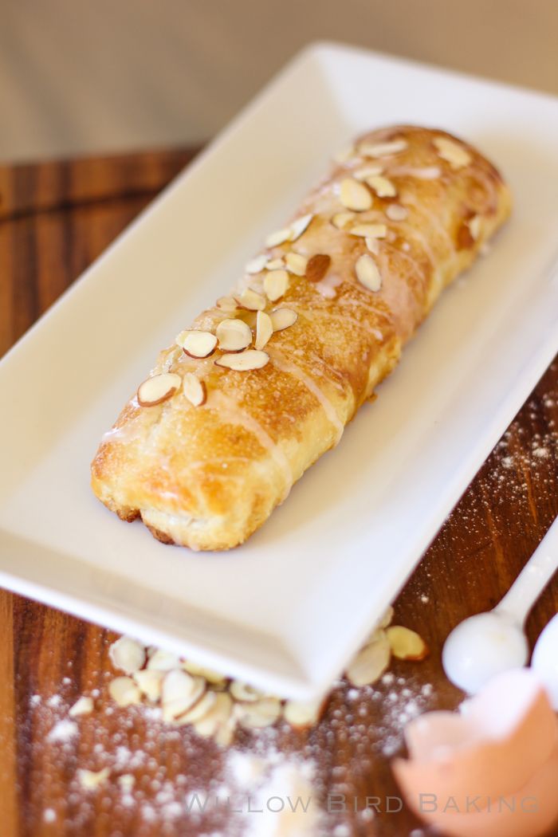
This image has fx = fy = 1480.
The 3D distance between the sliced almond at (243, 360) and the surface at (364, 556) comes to 7.7 cm.
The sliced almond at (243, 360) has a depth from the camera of 49.6 cm.
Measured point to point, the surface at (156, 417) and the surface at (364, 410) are 8.6 cm apart.
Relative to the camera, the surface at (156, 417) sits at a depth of 48.8 cm.
